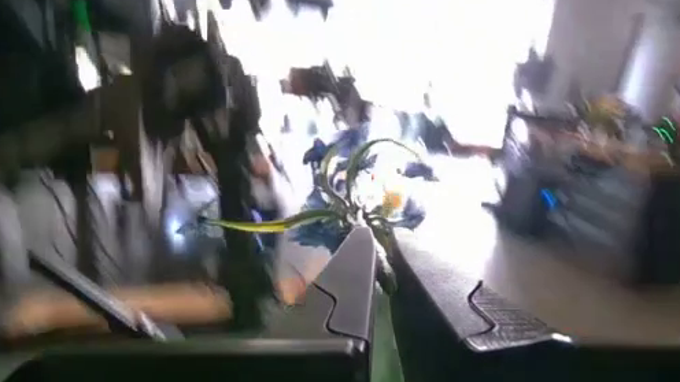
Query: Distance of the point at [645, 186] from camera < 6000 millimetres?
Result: Yes
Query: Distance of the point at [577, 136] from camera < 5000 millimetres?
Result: Yes
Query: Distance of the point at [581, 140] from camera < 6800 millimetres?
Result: Yes
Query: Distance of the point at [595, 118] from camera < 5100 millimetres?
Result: Yes
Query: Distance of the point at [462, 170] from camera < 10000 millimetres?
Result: Yes
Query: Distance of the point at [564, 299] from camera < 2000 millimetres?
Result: No
